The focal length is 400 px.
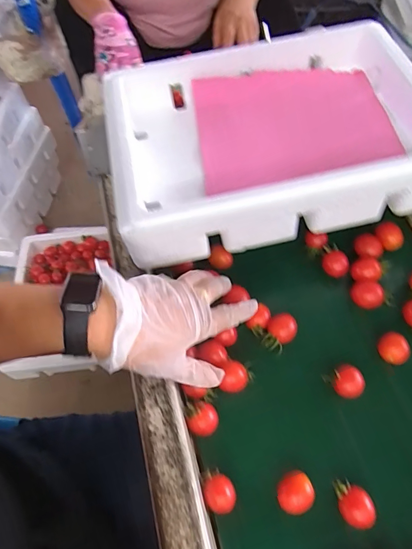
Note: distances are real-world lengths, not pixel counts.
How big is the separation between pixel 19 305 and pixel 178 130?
0.304 metres

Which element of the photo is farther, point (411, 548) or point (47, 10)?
point (47, 10)

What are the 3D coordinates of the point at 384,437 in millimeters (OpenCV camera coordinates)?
(159, 146, 336)

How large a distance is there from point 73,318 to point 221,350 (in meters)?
0.160

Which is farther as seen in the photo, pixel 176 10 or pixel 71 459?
pixel 176 10

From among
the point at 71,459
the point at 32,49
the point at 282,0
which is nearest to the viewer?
the point at 71,459

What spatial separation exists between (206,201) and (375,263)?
0.195 m

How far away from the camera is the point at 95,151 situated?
612 millimetres

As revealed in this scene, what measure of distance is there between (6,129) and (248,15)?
605 mm

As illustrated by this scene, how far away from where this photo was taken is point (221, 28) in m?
0.869

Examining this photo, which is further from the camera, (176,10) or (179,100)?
(176,10)

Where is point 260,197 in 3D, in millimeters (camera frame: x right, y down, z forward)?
(50, -70, 367)

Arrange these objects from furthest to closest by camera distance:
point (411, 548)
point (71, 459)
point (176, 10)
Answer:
1. point (176, 10)
2. point (71, 459)
3. point (411, 548)

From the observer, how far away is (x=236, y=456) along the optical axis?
1.157ft

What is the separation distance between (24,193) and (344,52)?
33.25 inches

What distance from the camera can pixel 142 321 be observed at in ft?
0.977

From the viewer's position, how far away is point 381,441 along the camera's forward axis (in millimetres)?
334

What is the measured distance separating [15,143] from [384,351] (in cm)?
98.3

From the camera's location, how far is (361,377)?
1.173ft

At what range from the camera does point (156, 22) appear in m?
1.141

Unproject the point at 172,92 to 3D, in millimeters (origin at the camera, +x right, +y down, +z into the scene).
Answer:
(-40, -224, 516)

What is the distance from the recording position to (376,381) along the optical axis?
36.5 centimetres

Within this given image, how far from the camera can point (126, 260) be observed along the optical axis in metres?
0.425
